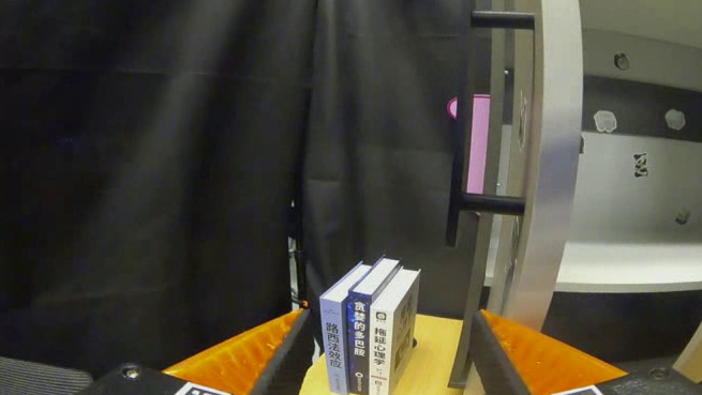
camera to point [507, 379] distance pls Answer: 3.4 inches
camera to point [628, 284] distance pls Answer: 11.2 inches
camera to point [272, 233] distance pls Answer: 26.6 inches
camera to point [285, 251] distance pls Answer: 28.2 inches
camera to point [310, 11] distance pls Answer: 25.4 inches
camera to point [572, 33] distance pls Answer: 3.4 inches
